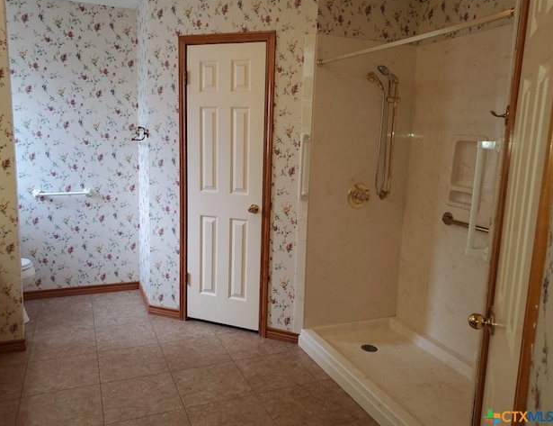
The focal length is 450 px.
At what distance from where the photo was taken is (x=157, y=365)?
2.73 metres

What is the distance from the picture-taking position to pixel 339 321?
3.15 meters

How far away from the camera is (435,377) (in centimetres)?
262

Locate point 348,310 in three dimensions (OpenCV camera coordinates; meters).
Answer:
(0.51, 0.69, 3.17)

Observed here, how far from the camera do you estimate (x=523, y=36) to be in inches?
39.8

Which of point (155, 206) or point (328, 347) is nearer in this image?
point (328, 347)

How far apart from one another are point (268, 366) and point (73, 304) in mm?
1839

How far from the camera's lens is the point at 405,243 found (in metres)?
3.22

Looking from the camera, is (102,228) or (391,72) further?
(102,228)

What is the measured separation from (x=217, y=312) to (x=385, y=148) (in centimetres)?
169

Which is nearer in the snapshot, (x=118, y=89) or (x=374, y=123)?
(x=374, y=123)

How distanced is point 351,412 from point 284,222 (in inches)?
49.2

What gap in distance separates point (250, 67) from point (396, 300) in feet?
6.43

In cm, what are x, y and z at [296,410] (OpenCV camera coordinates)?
(10, 103, 234)

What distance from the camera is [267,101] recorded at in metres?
2.96

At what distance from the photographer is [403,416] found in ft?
7.09

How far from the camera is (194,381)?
2568mm

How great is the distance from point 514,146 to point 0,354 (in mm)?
3003

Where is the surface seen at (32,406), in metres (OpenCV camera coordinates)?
(-1.23, 0.98, 2.26)

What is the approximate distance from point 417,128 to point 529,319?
244 cm

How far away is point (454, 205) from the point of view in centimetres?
279
